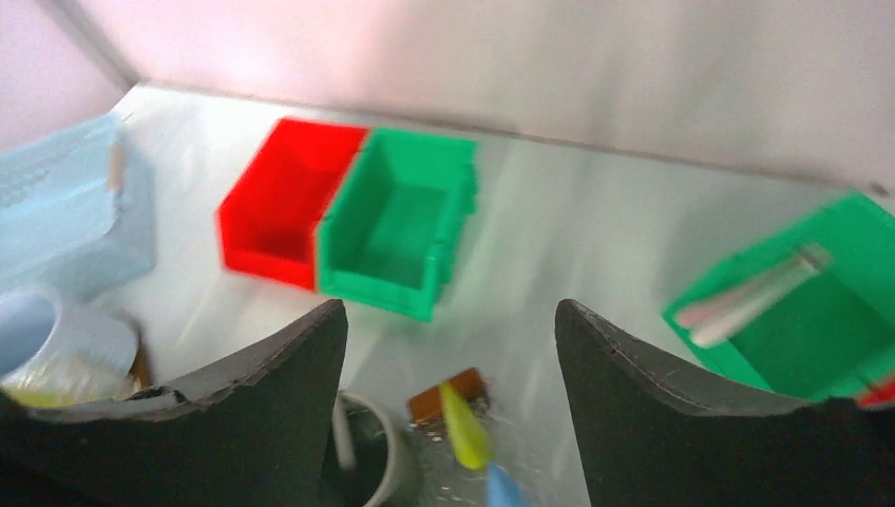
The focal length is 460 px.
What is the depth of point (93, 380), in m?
0.37
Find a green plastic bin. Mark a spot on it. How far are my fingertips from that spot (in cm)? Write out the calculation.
Where the fingertips would meet: at (449, 307), depth ≈ 14.9 cm
Green plastic bin: at (402, 205), depth ≈ 52.1 cm
Forward = object depth − fingertip depth = 52.1 − 14.9 = 37.2 cm
Right of the fingertips ≈ -5.5 cm
Down from the fingertips ≈ -7.4 cm
Total distance = √(forward² + right² + down²) = √(37.2² + (-5.5)² + (-7.4)²) = 38.3 cm
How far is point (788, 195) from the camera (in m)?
0.46
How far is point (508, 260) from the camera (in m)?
0.47
